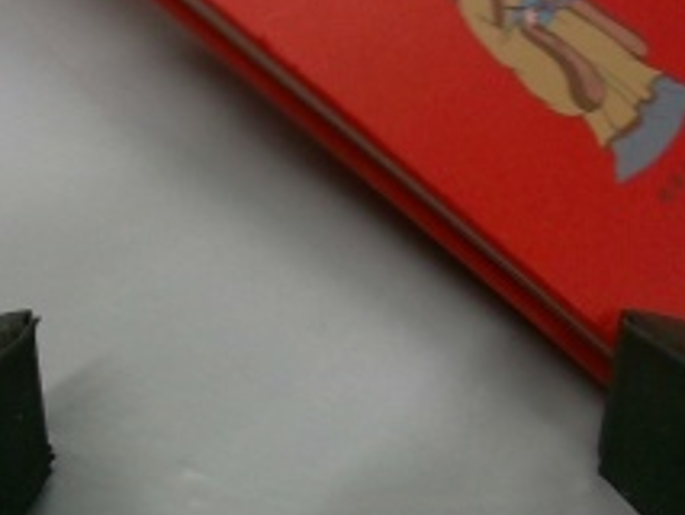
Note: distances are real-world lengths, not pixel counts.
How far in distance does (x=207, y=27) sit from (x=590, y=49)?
0.057 metres

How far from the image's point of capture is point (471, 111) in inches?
4.02

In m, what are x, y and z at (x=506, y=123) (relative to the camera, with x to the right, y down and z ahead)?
(0.023, -0.019, 0.103)

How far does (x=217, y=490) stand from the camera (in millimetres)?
99

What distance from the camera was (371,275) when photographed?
12.5cm

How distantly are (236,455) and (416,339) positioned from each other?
0.036 meters

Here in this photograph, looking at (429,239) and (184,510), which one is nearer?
(184,510)

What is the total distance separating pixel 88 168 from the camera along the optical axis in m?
0.126

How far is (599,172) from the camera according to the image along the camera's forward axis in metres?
0.102

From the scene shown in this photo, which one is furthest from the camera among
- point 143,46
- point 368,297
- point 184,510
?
point 143,46

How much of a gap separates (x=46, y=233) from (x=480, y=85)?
0.075m

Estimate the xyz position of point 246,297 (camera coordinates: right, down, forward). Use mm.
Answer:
(-17, 7, 117)

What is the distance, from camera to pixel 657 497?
0.270ft

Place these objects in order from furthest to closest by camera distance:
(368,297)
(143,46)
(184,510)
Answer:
(143,46), (368,297), (184,510)

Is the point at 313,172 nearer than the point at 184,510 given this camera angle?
No

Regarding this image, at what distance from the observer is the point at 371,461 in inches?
4.17

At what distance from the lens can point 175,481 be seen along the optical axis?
0.099 meters

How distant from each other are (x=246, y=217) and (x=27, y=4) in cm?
7.1

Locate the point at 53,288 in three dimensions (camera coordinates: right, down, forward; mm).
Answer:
(-48, 5, 111)

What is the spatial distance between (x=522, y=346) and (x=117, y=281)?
0.070 m

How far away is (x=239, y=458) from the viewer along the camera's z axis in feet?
0.335

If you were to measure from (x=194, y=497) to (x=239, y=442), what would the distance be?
11 mm

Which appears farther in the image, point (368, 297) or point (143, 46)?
point (143, 46)
